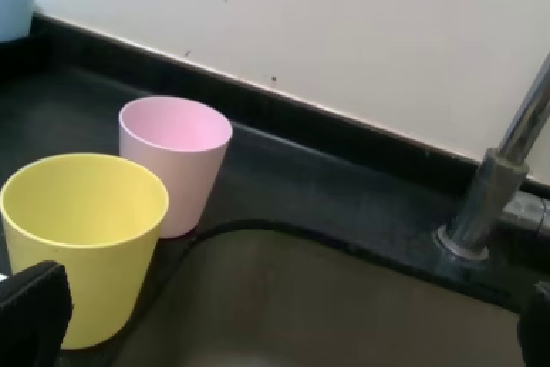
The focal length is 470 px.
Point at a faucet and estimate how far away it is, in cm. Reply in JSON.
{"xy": [493, 204], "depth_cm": 41.2}
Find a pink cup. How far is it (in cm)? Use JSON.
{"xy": [175, 131], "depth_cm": 35.7}
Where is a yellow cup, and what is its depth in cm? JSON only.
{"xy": [84, 201], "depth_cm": 27.3}
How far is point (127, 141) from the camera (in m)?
0.308
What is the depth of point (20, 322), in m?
0.079
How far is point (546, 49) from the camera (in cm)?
46.8
